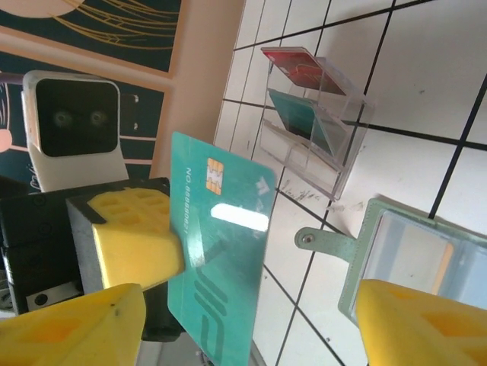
Operator: gripper to the reddish credit card at (x=298, y=65): go left or go right?
A. left
B. right
Robot: B
Operator: Along the direction of approach, how far does the reddish credit card at (x=298, y=65) lie ahead of the tips?
A. 56.4 cm
B. 21.2 cm
C. 92.1 cm
D. 34.6 cm
Robot: B
Operator: What translation, sideways and vertical only, points the jaws at the teal card at (x=222, y=191)?
A. left: 0.9 cm, then up: 2.8 cm
B. left: 0.9 cm, then down: 2.8 cm
Robot: A
Operator: How much more forward travel do the fingers need to be level with the teal card at (x=222, y=191)?
A. 3.4 cm
B. 1.7 cm
Robot: B
